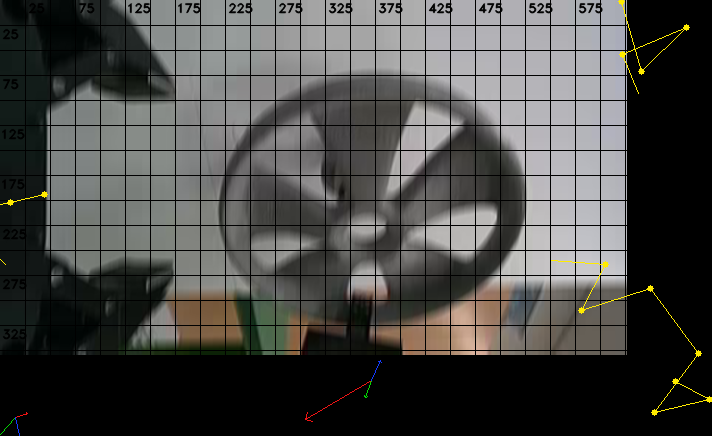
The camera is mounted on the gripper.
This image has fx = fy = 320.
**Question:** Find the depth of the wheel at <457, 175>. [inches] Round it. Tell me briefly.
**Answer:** 12 in, roughly.

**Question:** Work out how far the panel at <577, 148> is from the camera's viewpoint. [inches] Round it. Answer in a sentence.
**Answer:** That's 18 in.

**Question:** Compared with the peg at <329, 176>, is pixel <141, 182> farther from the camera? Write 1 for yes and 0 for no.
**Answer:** 1

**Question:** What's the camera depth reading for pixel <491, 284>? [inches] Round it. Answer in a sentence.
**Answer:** I'd say 23 in.

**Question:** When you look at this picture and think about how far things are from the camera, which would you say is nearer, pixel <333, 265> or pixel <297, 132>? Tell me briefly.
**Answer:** Closer: pixel <333, 265>

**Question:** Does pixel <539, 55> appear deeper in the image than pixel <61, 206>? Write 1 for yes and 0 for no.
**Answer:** 0

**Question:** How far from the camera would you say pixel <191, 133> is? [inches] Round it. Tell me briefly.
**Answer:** Depth: 17 in.

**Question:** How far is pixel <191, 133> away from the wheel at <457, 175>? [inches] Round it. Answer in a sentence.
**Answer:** I'd say 13 in.

